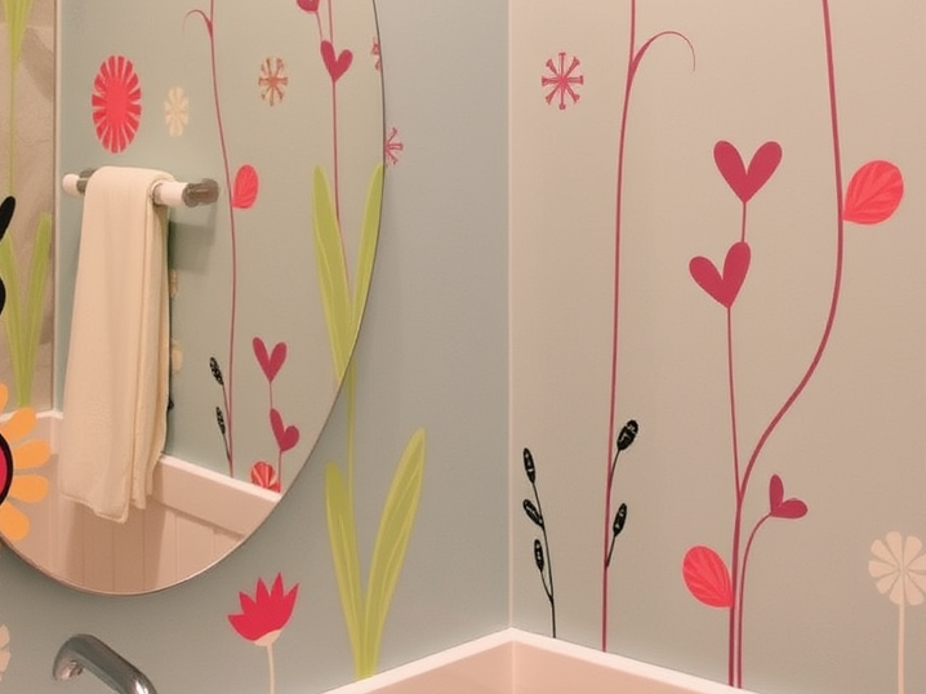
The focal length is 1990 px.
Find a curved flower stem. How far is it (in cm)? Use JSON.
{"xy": [827, 56], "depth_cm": 141.6}
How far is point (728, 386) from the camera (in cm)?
147.7
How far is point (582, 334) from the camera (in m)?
1.577
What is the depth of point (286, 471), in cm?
143.8
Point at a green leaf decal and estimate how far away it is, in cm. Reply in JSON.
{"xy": [392, 547], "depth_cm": 153.4}
